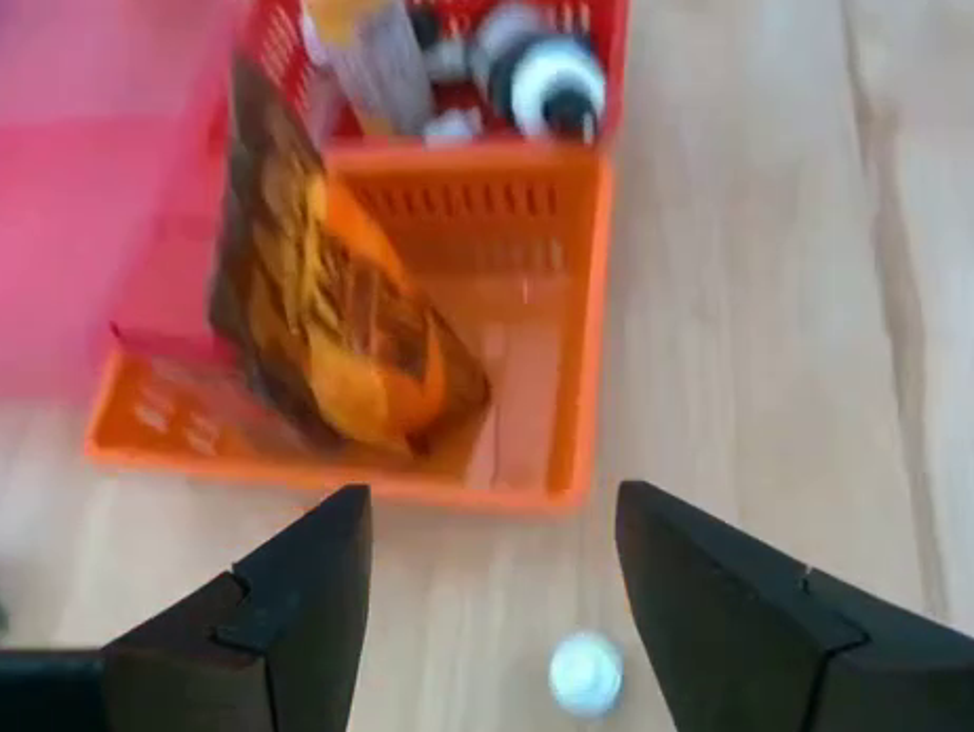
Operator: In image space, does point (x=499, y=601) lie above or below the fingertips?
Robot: below
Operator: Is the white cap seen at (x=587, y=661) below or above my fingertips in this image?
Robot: below
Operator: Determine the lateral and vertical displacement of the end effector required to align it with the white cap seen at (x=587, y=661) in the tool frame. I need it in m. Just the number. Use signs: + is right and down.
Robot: [0.033, 0.078]
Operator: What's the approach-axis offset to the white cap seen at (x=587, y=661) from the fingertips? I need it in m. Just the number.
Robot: 0.053
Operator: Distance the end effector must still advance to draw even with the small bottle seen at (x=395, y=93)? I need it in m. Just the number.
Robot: 0.192
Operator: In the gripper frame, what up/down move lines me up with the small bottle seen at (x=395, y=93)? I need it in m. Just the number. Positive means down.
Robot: -0.072
